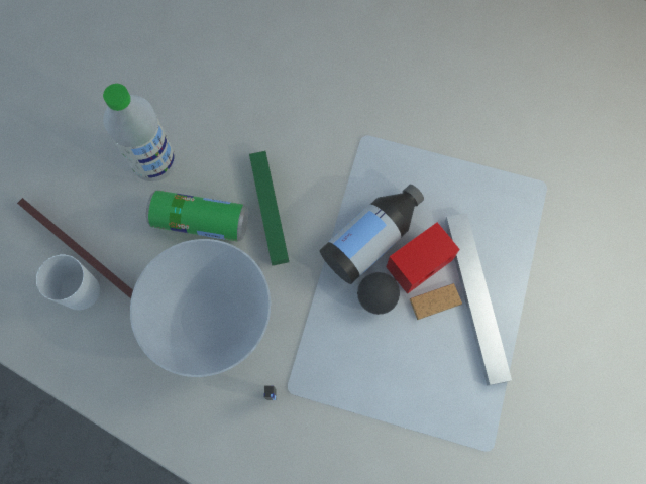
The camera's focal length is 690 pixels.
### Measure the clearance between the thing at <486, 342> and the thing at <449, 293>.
7 mm.

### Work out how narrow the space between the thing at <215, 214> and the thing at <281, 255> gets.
16 mm.

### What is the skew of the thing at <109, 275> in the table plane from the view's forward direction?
52°.

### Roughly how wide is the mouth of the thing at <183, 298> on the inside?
173 mm.

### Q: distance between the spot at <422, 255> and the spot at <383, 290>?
72 mm.

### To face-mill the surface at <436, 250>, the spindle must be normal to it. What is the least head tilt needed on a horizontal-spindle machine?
90°.

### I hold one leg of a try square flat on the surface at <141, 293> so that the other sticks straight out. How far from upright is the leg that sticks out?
72°.

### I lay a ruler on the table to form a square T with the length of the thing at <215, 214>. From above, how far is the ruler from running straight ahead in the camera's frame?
10°.

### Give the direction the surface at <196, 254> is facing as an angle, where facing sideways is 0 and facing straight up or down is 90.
26°.

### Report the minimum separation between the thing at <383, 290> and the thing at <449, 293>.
20 mm.

